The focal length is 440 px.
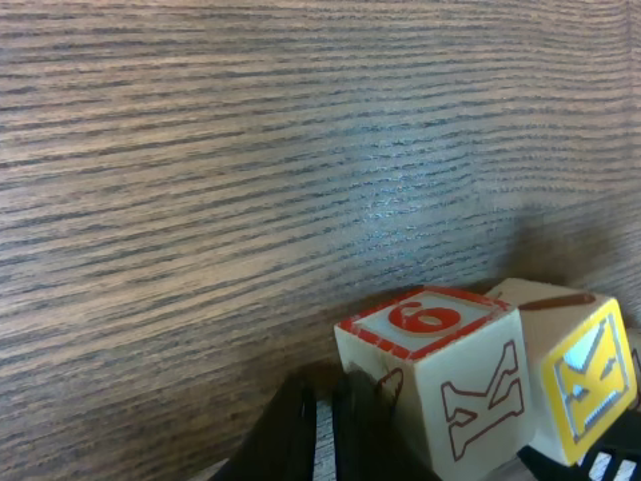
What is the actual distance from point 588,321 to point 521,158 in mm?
52

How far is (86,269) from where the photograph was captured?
3.15 inches

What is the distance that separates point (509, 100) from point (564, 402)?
81 mm

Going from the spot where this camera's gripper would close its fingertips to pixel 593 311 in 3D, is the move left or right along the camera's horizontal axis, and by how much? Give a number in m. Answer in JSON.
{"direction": "right", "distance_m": 0.062}

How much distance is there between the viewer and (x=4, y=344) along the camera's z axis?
7.5cm

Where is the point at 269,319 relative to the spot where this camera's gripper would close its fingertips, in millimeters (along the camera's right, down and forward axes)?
(-12, -17, 1)

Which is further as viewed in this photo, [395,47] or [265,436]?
[395,47]

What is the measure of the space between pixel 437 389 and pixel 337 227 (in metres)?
0.04

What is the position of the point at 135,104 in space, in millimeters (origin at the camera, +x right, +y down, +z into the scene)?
(-35, -25, 82)

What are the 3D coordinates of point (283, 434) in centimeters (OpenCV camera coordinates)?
(-0.6, 3.0, 6.6)

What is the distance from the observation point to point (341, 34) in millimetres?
98

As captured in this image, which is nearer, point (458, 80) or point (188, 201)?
point (188, 201)

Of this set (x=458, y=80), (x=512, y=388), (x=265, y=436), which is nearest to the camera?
(x=265, y=436)

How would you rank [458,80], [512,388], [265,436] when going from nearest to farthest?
[265,436] → [512,388] → [458,80]

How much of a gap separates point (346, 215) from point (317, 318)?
0.03m

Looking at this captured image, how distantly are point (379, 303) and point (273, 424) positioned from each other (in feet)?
0.15

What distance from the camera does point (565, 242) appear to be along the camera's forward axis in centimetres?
13.6

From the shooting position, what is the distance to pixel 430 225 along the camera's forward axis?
0.11 m

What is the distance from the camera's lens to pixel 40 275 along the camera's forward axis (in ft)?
0.25

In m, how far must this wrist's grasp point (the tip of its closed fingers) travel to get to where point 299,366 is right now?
0.009

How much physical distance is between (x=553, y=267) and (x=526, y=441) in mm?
63

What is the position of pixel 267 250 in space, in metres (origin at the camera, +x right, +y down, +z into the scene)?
(-0.011, 0.002, 0.094)

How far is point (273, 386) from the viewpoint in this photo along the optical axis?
0.318ft

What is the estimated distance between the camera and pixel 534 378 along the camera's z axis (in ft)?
0.30

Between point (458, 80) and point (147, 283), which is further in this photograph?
point (458, 80)

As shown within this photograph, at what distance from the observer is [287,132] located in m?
0.10

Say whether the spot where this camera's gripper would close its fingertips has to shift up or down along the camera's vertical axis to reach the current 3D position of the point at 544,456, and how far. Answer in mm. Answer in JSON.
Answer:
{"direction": "down", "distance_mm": 19}
